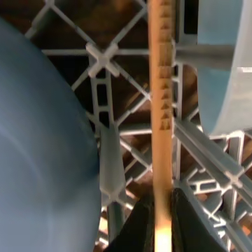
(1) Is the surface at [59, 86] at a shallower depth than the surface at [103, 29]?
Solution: yes
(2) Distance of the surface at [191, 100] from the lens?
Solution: 0.169 m
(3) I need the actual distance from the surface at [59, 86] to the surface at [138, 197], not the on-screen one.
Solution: 0.130 m
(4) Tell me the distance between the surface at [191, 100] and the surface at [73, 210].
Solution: 0.113 m
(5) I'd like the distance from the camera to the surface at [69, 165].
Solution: 0.100 m
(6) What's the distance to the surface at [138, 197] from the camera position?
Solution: 0.199 m
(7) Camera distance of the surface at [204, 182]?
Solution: 0.185 m
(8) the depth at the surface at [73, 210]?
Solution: 0.103 m
